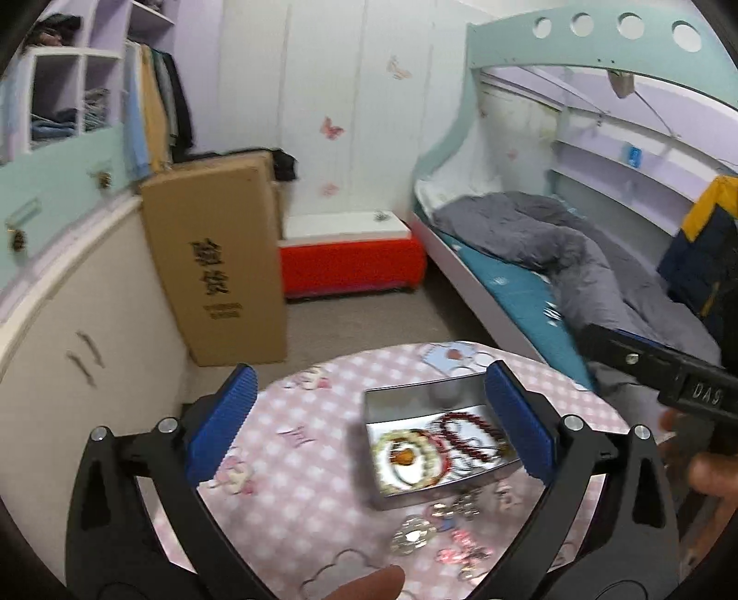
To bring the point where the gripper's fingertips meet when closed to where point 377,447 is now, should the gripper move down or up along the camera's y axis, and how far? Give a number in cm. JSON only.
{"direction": "down", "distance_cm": 11.6}

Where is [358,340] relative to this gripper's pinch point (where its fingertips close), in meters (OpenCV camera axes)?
(-0.060, 0.228, 1.210)

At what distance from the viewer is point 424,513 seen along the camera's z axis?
18.6 cm

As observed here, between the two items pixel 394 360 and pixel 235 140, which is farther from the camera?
pixel 235 140

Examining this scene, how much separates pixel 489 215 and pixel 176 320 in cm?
154.5

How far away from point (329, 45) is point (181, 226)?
1.154 meters

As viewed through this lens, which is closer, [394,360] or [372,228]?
[394,360]

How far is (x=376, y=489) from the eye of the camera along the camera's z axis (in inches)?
6.74

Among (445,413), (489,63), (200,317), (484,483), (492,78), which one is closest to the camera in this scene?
(484,483)

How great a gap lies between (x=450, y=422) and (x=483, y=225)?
3.922 feet

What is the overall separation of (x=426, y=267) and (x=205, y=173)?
1.217 meters

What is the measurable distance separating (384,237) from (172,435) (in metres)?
1.406

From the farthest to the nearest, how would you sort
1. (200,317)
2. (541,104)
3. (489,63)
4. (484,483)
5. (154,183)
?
1. (541,104)
2. (489,63)
3. (200,317)
4. (154,183)
5. (484,483)

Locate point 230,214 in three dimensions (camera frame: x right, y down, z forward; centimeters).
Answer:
(-43.7, -22.0, 79.2)

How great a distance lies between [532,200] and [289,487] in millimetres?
1719

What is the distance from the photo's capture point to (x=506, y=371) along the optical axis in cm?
9.7

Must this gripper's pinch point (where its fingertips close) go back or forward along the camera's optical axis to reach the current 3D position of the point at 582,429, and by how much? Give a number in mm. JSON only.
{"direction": "back", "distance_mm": 72}

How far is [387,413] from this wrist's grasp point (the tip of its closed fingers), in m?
0.151

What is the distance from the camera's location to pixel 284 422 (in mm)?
257

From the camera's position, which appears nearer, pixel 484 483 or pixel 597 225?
pixel 484 483

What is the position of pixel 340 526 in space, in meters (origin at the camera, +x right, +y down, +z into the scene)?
(-0.026, 0.202, 0.174)

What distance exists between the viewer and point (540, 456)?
2.37 inches

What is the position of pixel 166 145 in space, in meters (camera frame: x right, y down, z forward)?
(-0.817, -0.555, 0.814)

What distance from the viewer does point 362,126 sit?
137.4cm

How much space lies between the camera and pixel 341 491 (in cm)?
20.3

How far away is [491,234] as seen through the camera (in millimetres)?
1222

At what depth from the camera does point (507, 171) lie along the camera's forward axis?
1.701 metres
